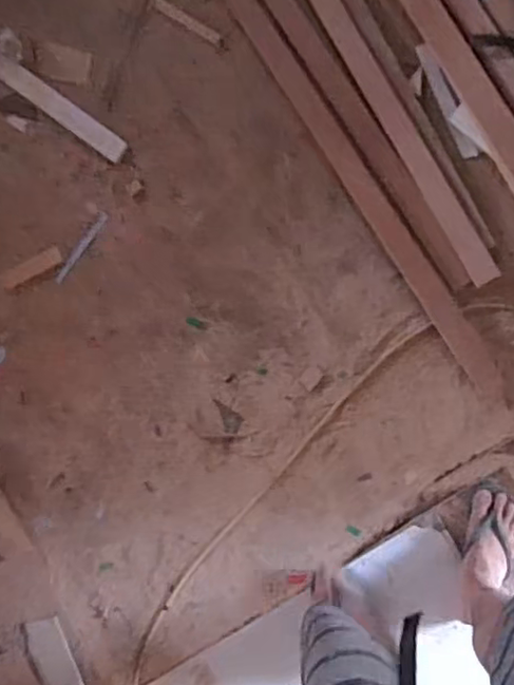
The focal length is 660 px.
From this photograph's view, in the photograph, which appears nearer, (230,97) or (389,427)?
(389,427)

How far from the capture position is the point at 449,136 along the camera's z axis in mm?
1365

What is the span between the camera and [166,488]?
1412 mm

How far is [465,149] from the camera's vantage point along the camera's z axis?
1.353 m

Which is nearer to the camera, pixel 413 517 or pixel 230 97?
pixel 413 517

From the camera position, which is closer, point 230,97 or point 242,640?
point 242,640

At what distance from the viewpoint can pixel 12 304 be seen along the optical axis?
61.98 inches

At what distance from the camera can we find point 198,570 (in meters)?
1.349

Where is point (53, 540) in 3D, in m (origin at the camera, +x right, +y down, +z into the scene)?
(-0.442, 0.433, 1.419)

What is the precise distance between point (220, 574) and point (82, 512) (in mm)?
335

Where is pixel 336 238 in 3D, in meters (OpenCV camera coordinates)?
(0.167, -0.214, 1.404)

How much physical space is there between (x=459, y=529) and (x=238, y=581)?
454 mm

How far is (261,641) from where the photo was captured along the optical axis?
1263 mm

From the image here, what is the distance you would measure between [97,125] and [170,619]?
108.6 cm

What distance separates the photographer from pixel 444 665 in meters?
1.156

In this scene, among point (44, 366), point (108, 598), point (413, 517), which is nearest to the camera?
point (413, 517)

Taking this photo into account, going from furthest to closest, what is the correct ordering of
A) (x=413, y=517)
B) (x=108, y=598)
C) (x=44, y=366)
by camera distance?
(x=44, y=366), (x=108, y=598), (x=413, y=517)

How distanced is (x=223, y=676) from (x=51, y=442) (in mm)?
622

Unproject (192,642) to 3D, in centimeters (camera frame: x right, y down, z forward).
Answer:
(-13.2, 61.7, 131.1)

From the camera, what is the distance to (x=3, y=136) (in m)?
1.593

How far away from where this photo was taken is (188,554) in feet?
4.473

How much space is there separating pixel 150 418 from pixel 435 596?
0.698 metres

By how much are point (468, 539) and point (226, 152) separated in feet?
3.125
